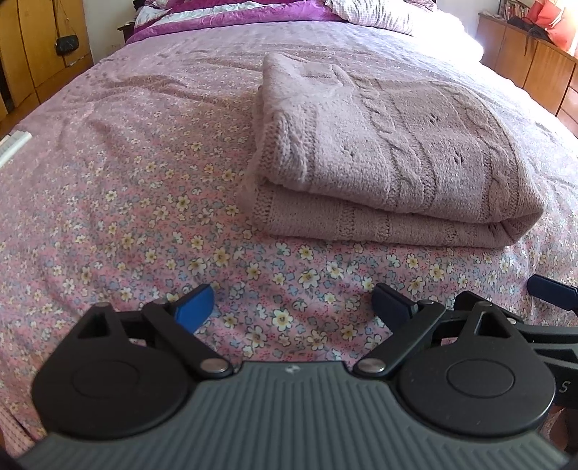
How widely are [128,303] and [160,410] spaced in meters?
0.112

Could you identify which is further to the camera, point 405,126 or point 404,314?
point 405,126

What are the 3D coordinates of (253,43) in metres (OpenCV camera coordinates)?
(-0.098, -0.442, 0.555)

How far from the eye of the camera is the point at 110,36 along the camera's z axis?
1.541 meters

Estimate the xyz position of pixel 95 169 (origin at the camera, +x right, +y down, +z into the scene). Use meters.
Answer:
(-0.192, -0.051, 0.206)

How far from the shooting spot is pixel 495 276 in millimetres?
154

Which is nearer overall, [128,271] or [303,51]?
[128,271]

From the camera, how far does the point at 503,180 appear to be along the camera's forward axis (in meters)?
0.137

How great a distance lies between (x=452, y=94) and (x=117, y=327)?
0.888 feet

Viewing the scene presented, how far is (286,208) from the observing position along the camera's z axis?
0.141 metres

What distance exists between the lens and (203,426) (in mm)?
40

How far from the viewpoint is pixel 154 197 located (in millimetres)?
179

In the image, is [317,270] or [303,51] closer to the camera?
[317,270]

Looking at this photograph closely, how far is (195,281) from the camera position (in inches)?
5.71

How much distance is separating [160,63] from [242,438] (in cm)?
67.8

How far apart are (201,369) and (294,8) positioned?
1274mm

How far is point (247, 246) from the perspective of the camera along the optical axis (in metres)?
0.160

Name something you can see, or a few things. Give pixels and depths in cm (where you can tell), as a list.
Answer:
- dusty-pink cable-knit sweater [390,159]
- floral bedsheet [144,202]: 17.6 cm
